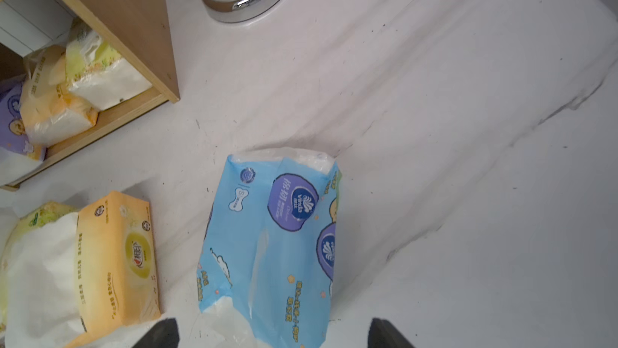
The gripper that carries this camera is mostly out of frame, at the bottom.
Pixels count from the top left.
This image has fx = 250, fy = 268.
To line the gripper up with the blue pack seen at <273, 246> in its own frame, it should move 2 mm left and 24 mm down.
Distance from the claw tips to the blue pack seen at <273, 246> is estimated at 83 mm.
